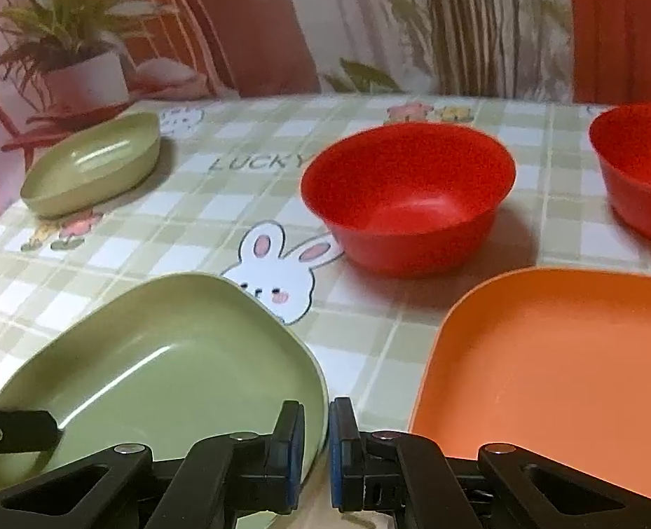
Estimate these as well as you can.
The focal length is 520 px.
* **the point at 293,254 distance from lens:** 33.0 centimetres.
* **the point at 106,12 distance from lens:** 58.0 centimetres.
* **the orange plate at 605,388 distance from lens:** 20.5 centimetres.
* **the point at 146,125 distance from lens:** 51.5 centimetres.
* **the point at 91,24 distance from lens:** 59.6 centimetres.
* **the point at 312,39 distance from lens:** 55.1 centimetres.
